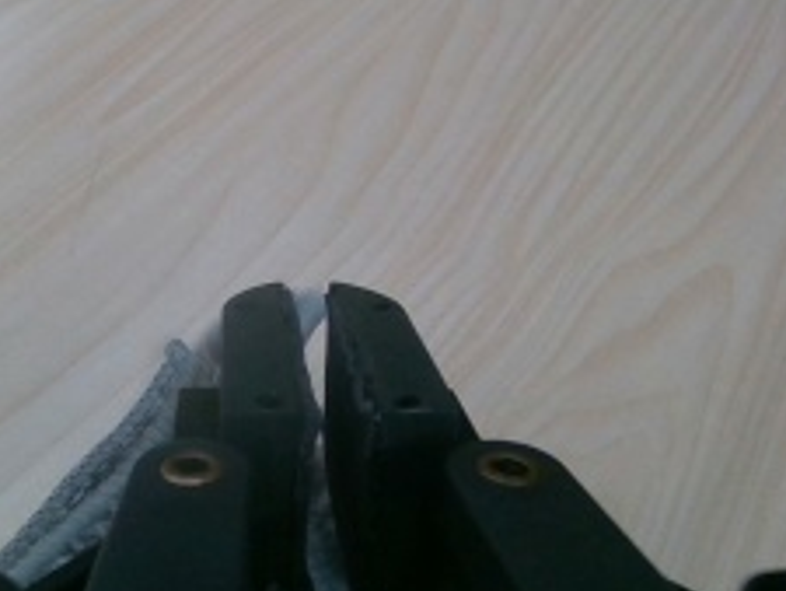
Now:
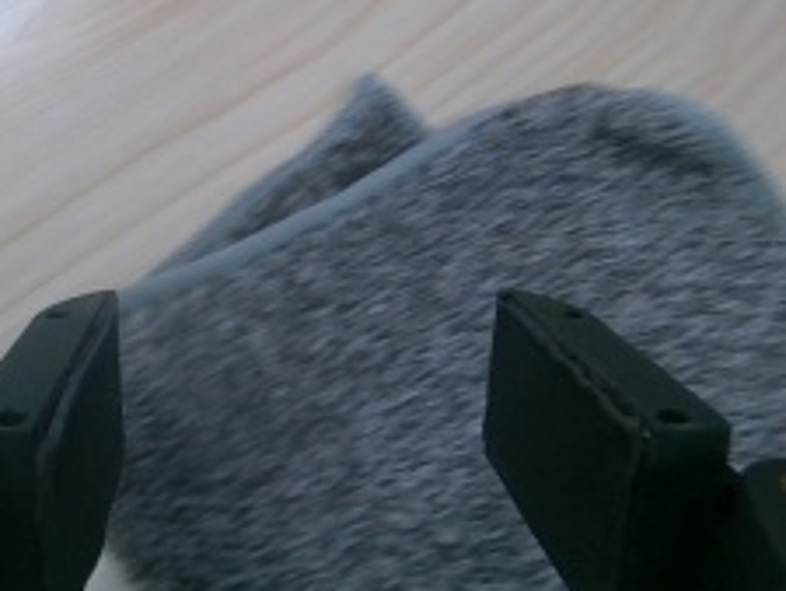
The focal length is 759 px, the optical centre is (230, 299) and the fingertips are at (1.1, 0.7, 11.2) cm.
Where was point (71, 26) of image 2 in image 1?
out of view
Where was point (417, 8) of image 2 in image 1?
[227, 250]
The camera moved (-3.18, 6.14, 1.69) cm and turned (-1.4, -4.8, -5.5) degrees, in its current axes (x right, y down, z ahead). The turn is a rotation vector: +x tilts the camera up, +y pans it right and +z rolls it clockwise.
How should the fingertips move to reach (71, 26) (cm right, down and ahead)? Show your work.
Match in image 1: out of view, so can't triangulate
Depth ≈ 20.1 cm
Right of the camera = (x − centre x) × depth / focal length = (71 − 230) × 20.1 / 759 = -4.2 cm
Down from the camera = (y − centre y) × depth / focal length = (26 − 299) × 20.1 / 759 = -7.2 cm
Offset = (right, down, depth) − fingertips = (-4.2, -7.2, 20.1) − (1.1, 0.7, 11.2) = (-5.3, -7.9, 8.9) cm
Is that point where the fingertips would close? no
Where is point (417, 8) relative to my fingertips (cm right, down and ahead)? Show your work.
Match in image 1: (227, 250)
Lens distortion: small
With the camera's turn undone = (227, 250) rotated by (1.4, 4.8, 5.5) degrees = (296, 234)
Parallax in y = 234 − 8 = 226 px
Pixels from centre = 234 − 299 = -65 px
Depth = (focal length × move down − pixels from centre × move ahead) / parallax = (759 × 6.14 − (-65) × 1.69) / 226 = (4660.26 − (-109.85)) / 226 = 4770.11 / 226 = 21.1 cm
Right of the camera = (x − centre x) × depth / focal length = (417 − 230) × 21.1 / 759 = 5.2 cm
Down from the camera = (y − centre y) × depth / focal length = (8 − 299) × 21.1 / 759 = -8.1 cm
Offset = (right, down, depth) − fingertips = (5.2, -8.1, 21.1) − (1.1, 0.7, 11.2) = (4.1, -8.8, 9.9) cm
Is that point where the fingertips would close? no
